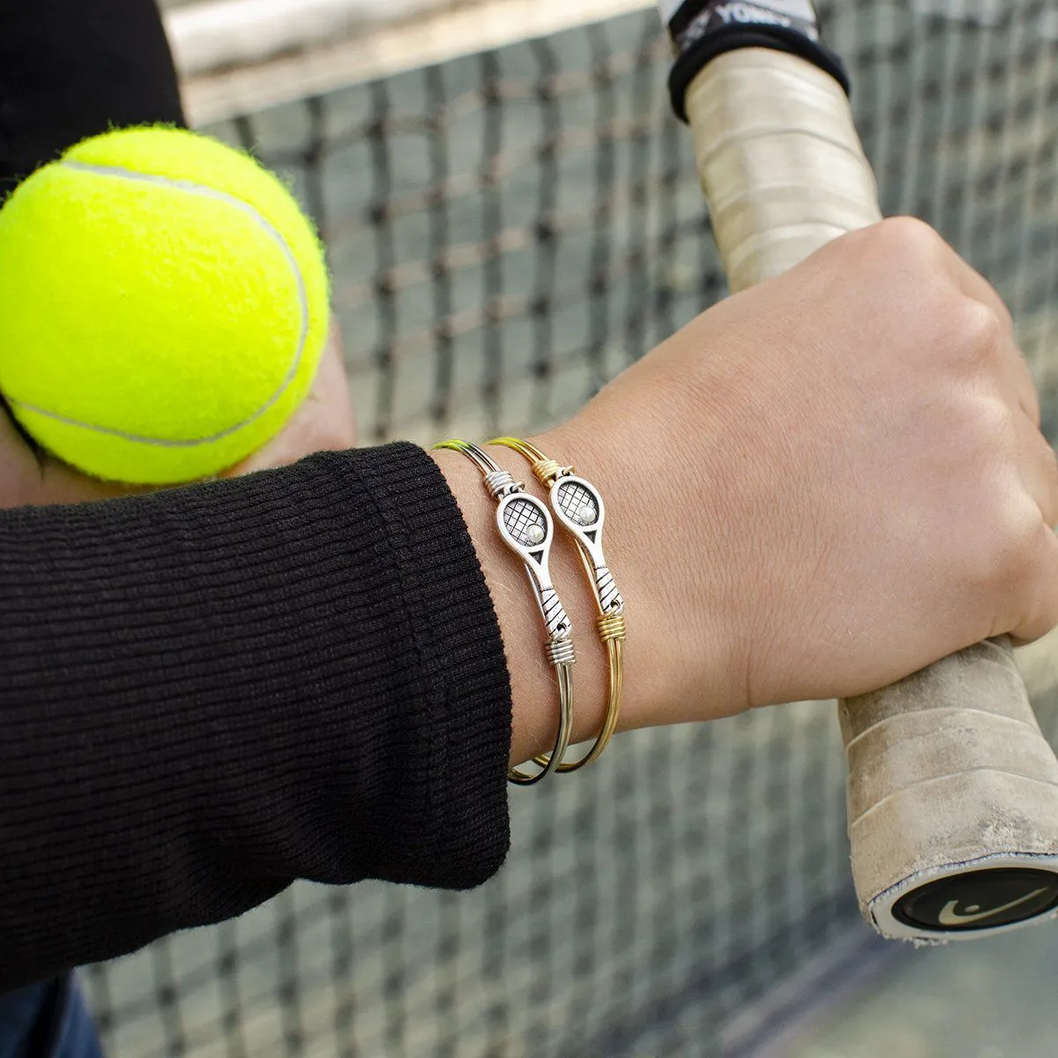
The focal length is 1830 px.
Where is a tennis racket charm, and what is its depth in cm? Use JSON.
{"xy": [534, 554], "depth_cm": 33.0}
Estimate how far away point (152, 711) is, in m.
0.296
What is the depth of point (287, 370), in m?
0.428
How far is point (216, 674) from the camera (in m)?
0.301
